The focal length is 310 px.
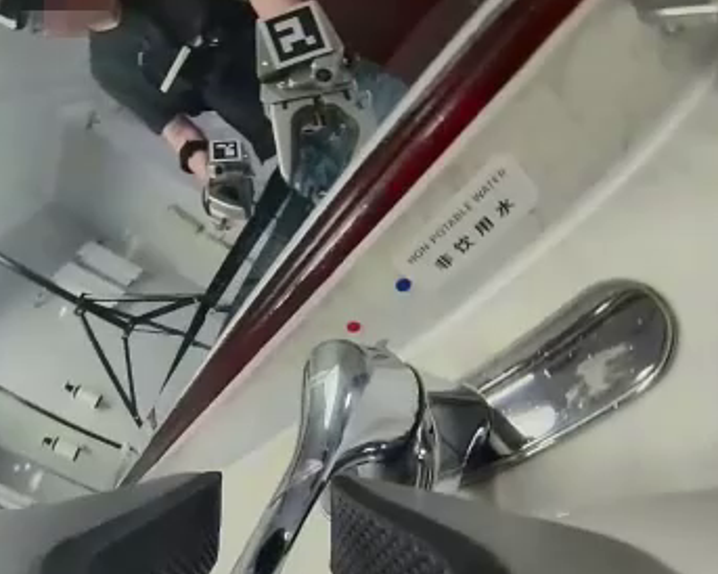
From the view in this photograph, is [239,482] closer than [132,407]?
Yes

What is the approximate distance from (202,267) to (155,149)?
747mm

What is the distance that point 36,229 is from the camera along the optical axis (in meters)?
1.178

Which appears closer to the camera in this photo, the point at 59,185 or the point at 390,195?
the point at 390,195

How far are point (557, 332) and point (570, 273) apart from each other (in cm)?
3.9

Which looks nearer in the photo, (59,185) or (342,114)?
(342,114)

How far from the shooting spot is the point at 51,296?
1.041m

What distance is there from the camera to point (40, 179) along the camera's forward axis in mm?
1230

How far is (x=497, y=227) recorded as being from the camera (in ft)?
0.675

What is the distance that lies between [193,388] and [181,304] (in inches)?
15.66

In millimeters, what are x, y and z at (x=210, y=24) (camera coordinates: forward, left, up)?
(554, 295, 607)

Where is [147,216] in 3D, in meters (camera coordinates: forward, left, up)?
(1.527, 1.182, 0.431)

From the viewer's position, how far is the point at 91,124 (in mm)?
1234

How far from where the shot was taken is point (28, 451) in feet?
2.231

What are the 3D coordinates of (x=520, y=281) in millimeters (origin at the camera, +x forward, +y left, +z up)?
(217, -111, 5)

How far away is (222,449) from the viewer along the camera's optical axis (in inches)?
14.71

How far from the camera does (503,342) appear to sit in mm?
204

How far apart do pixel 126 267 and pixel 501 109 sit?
1.841 meters

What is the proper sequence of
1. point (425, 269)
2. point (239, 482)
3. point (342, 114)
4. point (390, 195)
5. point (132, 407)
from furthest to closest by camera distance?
point (132, 407), point (239, 482), point (342, 114), point (425, 269), point (390, 195)

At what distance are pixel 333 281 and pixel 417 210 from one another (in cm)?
7.1

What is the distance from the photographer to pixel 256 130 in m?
0.714

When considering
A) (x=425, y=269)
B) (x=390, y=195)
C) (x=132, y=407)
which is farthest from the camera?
(x=132, y=407)

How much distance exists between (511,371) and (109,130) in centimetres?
202.1
